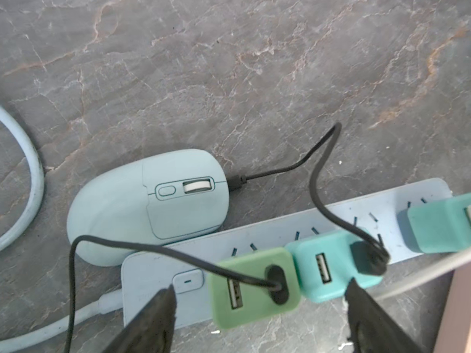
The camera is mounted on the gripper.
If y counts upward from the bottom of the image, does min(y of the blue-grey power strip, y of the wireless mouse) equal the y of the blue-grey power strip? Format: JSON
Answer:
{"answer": "yes"}
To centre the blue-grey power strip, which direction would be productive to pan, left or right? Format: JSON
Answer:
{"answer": "left"}
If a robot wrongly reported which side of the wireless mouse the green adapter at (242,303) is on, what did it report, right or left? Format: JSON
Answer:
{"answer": "left"}
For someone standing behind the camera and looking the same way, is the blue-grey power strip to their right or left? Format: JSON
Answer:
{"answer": "left"}
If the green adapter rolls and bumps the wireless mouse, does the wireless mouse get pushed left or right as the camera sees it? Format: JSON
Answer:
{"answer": "left"}
